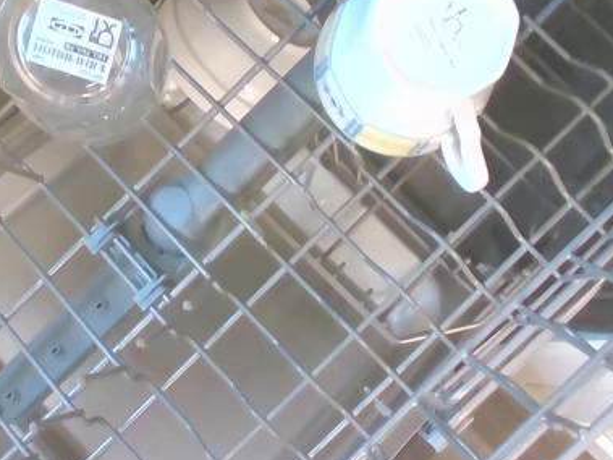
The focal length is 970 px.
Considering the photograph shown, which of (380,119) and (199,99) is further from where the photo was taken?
(199,99)

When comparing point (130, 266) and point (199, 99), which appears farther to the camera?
point (199, 99)

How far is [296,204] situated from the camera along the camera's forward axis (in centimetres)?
89.1

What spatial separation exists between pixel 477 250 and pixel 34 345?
487 millimetres

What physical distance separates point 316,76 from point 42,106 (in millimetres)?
133

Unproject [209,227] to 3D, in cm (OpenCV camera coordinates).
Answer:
(-5.2, -0.1, 52.1)

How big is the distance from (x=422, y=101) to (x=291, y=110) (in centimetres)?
12.7

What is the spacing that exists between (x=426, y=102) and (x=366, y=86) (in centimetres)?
2.8

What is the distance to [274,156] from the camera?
51.9 cm

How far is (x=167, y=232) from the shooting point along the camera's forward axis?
507 mm

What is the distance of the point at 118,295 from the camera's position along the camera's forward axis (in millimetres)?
525

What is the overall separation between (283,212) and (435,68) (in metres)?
0.507

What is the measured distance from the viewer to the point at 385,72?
1.287 ft

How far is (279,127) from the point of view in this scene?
515 mm

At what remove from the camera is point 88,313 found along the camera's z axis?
0.528m

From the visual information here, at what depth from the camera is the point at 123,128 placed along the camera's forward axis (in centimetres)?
43.1

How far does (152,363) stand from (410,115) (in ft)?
1.549

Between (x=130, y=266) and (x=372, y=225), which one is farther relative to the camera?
(x=372, y=225)

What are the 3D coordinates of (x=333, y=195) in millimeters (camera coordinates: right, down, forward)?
(26, -33, 922)

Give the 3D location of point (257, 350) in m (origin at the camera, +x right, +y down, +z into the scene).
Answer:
(-0.044, 0.109, 0.870)

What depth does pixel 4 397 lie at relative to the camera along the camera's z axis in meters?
0.548
